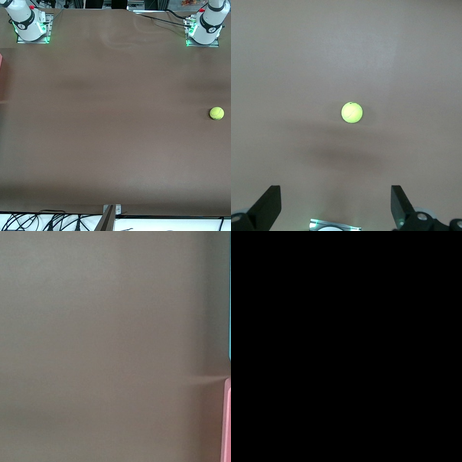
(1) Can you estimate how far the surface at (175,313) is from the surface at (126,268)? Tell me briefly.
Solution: The estimated distance from the surface at (175,313) to the surface at (126,268) is 13.2 cm.
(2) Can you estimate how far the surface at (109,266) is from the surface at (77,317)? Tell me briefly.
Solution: The estimated distance from the surface at (109,266) to the surface at (77,317) is 12.3 cm.
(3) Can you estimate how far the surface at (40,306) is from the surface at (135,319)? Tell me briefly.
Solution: The estimated distance from the surface at (40,306) to the surface at (135,319) is 19.9 cm.
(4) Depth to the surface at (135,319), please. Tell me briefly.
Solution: The camera is separated from the surface at (135,319) by 61.0 cm.
